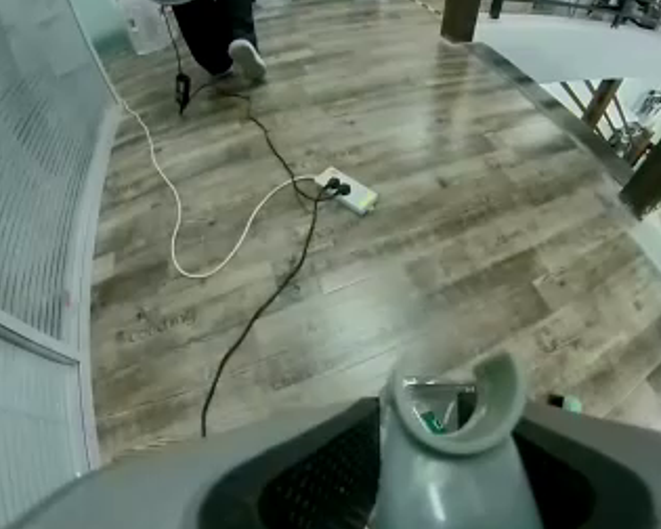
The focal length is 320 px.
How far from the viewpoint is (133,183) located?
118.9 cm

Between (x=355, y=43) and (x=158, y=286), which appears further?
(x=355, y=43)

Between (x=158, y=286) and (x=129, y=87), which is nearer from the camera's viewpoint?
(x=158, y=286)

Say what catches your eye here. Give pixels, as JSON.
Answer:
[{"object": "dustpan handle", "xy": [443, 481]}]

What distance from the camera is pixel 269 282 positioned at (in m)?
0.90

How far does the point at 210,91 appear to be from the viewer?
1459mm

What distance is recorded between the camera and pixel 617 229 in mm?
817

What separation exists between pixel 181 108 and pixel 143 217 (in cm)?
63.9

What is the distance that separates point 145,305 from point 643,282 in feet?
5.11

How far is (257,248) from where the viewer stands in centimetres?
96.1

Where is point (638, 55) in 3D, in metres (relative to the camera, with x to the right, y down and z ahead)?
(2.864, -2.067, 1.768)

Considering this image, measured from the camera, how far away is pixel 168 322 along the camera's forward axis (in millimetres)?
881

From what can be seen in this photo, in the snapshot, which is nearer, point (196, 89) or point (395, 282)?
point (395, 282)

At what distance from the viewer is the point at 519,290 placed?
0.78 meters

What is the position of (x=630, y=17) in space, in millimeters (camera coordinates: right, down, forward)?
(2844, -2526, 1722)

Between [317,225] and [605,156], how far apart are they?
49.16 inches

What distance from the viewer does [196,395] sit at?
2.541 ft

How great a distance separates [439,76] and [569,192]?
869 millimetres
